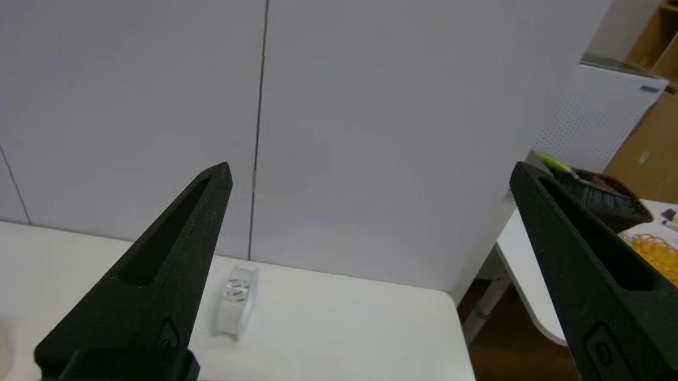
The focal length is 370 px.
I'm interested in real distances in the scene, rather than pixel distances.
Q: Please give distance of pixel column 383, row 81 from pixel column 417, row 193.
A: About 19.3 centimeters.
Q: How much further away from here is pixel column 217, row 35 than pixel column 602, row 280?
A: About 37.6 centimeters.
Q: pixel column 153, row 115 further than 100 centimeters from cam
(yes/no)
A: No.
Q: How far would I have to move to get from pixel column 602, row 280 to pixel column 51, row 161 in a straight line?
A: About 71.7 centimeters.
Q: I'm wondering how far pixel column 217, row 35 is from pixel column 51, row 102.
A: About 27.5 centimeters.
